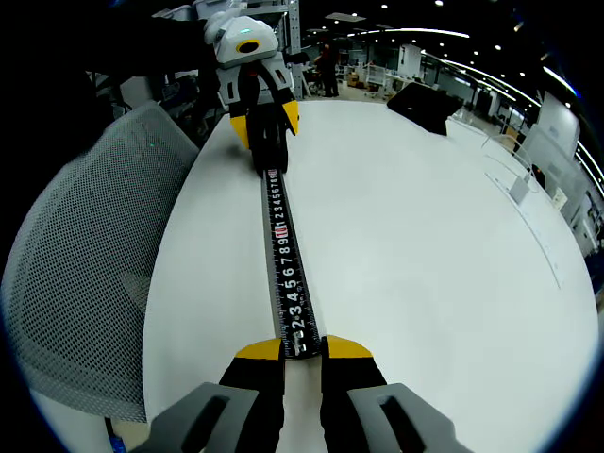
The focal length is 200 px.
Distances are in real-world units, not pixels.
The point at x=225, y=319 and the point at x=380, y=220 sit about 17cm from each other.
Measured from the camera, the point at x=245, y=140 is 24cm away.
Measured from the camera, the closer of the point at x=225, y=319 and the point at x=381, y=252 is the point at x=225, y=319.
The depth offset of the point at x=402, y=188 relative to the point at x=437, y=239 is 5cm.
